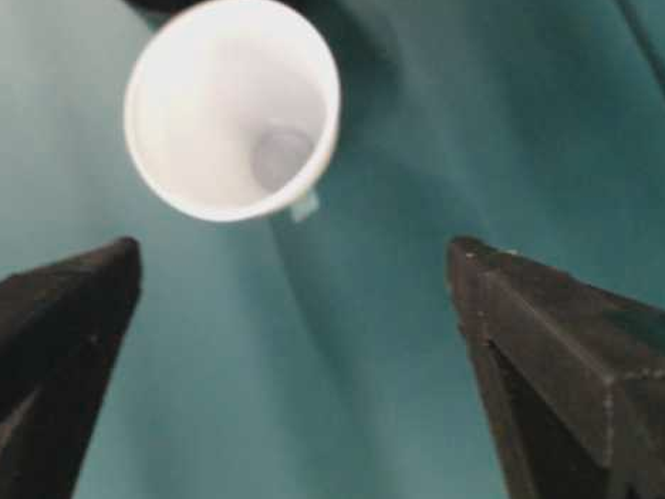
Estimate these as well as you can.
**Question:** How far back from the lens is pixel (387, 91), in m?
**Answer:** About 0.369 m.

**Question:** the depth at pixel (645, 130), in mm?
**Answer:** About 345 mm from the camera.

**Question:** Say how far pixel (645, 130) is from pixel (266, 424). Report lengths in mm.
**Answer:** Close to 189 mm.

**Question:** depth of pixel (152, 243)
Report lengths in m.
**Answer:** The camera is 0.376 m from pixel (152, 243).

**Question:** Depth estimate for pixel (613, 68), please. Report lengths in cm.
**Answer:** It's about 35.1 cm away.

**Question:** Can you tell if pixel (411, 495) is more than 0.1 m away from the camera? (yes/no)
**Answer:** Yes

